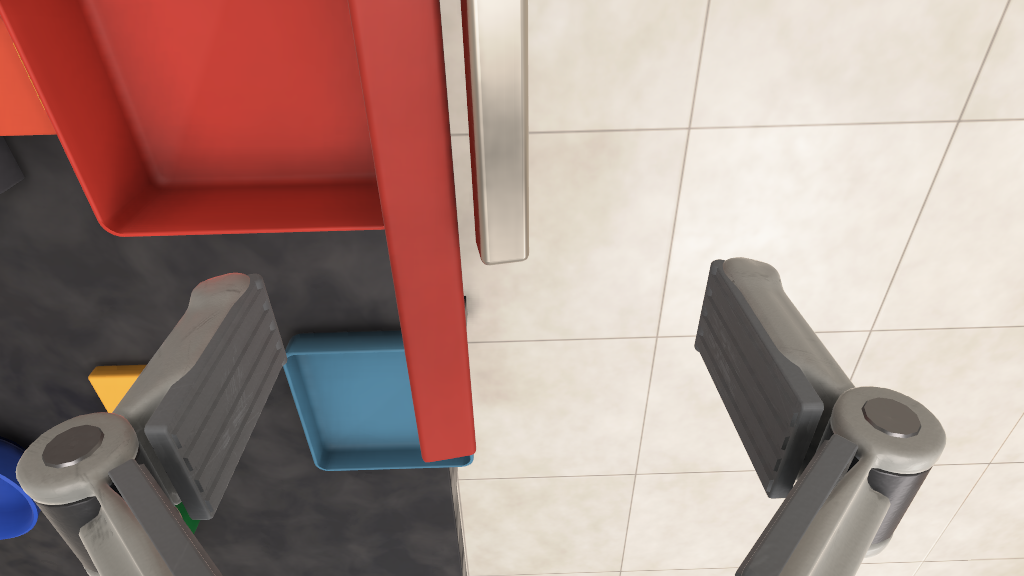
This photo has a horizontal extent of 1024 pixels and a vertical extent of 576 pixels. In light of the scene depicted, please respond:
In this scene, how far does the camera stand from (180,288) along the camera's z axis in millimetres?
415

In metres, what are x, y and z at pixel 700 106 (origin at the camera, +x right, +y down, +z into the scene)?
(0.341, -0.328, 1.080)

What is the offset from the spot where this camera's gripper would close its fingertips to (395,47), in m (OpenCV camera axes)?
(-0.019, -0.054, -0.014)

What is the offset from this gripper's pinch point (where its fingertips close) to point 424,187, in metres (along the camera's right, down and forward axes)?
(-0.016, -0.028, 0.004)

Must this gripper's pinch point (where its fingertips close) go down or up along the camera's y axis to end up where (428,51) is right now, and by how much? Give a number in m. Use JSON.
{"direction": "up", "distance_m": 0.054}

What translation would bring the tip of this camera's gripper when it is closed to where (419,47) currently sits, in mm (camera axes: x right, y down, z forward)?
(-14, -54, -13)

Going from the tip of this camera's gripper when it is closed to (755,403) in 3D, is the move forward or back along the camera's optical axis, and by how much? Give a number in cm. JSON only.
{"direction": "back", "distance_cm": 2.5}

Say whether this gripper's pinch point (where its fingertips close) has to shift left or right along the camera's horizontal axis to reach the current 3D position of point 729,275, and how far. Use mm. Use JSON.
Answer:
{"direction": "right", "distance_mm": 50}

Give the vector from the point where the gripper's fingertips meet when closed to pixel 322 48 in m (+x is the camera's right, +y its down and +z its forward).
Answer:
(-0.098, -0.134, 0.187)

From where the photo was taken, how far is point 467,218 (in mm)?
1201

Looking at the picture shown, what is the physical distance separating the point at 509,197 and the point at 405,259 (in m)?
0.033

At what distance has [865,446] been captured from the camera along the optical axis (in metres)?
0.087

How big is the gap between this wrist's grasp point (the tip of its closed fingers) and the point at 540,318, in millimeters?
1219

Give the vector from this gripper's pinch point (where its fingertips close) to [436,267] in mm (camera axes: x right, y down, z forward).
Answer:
(-14, -10, 17)

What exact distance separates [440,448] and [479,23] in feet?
0.426

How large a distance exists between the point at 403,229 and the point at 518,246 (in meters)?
0.028

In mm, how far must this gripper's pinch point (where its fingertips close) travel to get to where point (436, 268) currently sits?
25

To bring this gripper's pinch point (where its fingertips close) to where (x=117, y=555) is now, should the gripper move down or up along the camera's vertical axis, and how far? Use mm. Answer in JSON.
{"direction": "down", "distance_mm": 32}

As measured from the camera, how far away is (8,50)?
0.300m

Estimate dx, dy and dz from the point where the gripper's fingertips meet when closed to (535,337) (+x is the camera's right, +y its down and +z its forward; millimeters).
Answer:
(59, 110, 1247)
